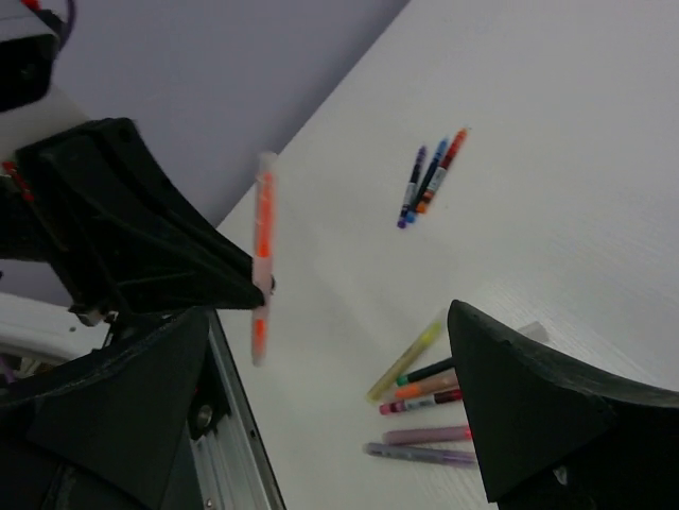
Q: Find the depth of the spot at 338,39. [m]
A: Its depth is about 0.73 meters.
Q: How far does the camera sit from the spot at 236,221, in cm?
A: The spot at 236,221 sits about 75 centimeters away.
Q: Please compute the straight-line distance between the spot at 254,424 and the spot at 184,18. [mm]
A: Roughly 586 millimeters in a straight line.
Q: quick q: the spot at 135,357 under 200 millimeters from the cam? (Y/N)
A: Y
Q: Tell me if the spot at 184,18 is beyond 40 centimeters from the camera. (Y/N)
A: Y
